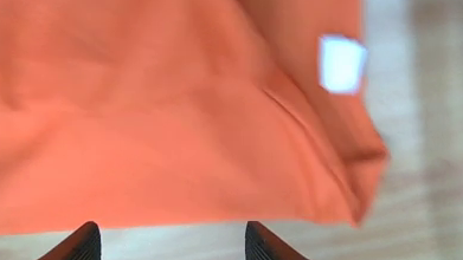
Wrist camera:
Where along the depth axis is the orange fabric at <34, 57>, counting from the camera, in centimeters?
27.0 cm or so.
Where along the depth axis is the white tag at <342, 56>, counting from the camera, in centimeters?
23.9 cm or so.
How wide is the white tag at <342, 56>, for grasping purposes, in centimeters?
2.3 cm or so.
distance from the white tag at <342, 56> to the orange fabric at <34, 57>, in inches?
They're about 6.8 in apart.
